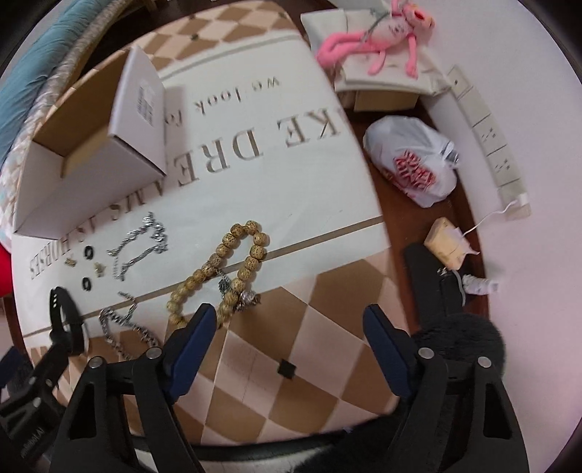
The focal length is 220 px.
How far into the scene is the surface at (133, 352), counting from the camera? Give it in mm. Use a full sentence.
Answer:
In camera coordinates, the surface at (133, 352) has a depth of 151 millimeters.
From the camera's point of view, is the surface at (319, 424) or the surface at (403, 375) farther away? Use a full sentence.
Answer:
Comparing the surface at (403, 375) with the surface at (319, 424), the object at greater depth is the surface at (319, 424).
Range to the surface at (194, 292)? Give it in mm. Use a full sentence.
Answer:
Judging by eye, the surface at (194, 292) is 155 millimeters from the camera.
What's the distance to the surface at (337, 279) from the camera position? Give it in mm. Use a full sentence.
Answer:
Looking through the camera, the surface at (337, 279) is about 156 millimeters away.
